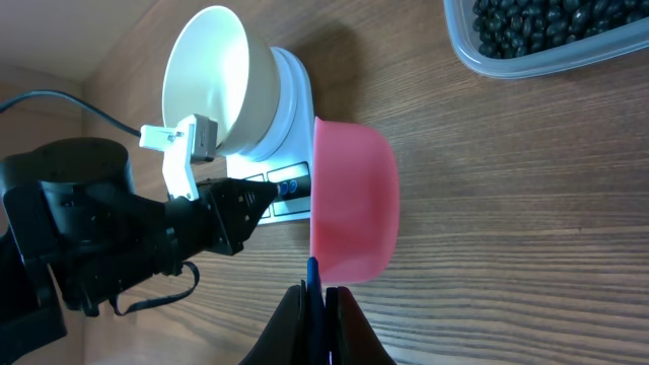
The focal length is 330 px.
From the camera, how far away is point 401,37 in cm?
32.5

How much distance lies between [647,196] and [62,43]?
1054 mm

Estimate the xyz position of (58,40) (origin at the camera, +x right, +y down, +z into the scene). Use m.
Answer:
(-0.613, -0.331, 0.759)

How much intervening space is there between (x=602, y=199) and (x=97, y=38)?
38.18 inches

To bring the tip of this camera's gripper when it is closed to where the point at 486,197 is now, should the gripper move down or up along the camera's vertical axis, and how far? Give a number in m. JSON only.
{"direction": "up", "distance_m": 0.022}

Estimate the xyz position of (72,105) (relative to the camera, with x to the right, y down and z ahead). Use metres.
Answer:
(-0.701, -0.215, 0.917)

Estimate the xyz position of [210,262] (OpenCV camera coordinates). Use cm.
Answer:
(-17.3, 12.5, 51.2)

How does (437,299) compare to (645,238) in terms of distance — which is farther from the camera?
(437,299)

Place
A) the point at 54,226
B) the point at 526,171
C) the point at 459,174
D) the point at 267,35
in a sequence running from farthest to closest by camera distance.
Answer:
1. the point at 267,35
2. the point at 459,174
3. the point at 526,171
4. the point at 54,226

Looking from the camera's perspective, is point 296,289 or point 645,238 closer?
point 296,289

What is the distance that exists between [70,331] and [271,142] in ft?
2.89

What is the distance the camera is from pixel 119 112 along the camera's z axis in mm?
768

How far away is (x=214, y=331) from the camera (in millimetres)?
500

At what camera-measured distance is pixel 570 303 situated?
0.768ft

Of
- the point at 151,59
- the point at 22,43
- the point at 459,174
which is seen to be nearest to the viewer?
the point at 459,174

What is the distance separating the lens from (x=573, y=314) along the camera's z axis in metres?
0.23

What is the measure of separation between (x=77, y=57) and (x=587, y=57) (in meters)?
1.04

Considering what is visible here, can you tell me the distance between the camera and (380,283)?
32.9 centimetres

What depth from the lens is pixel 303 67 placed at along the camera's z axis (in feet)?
1.26

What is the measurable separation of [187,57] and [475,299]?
0.41m

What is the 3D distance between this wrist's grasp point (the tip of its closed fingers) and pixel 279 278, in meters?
0.34

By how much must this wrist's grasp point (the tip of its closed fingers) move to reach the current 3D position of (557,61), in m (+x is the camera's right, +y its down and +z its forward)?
(0.135, -0.104, 0.091)

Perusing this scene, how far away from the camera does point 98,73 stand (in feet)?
2.83

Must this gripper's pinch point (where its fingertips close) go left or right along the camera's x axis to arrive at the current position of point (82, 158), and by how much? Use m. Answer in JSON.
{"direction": "left", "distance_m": 0.157}

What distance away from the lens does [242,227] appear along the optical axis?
0.32 metres

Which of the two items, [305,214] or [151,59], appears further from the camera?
[151,59]

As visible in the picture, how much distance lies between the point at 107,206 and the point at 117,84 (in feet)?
2.31
